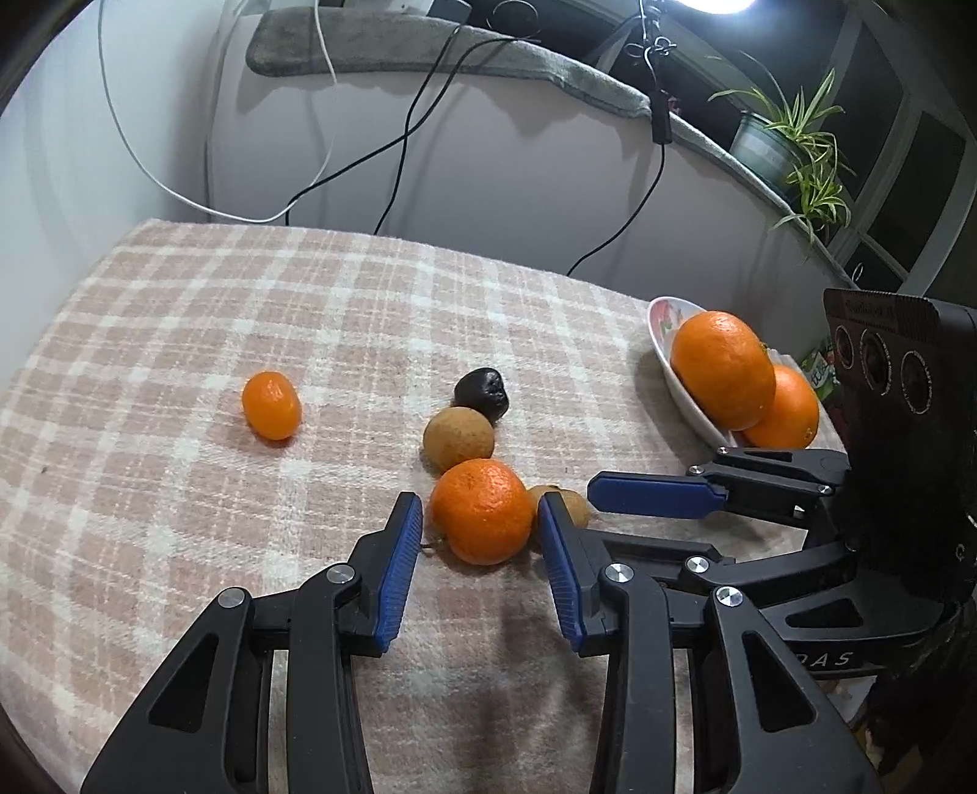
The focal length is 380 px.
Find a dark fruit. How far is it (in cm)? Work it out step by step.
Pixel: (482, 393)
Opposite edges: (459, 380), (509, 405)
Apparent span = √((509 - 459)² + (405 - 380)²) = 56 px
Actual span ≈ 2.5 cm
Distance = focal length × actual span / apparent span = 380 × 2.5 / 56 = 17.0 cm
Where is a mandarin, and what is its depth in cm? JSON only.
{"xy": [482, 510], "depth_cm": 11.2}
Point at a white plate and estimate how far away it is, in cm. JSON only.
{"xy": [675, 384], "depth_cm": 19.6}
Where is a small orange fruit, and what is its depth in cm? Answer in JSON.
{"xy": [272, 405], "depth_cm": 12.6}
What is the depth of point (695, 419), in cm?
19.3
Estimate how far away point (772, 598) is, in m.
0.071
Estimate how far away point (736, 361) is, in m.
0.165
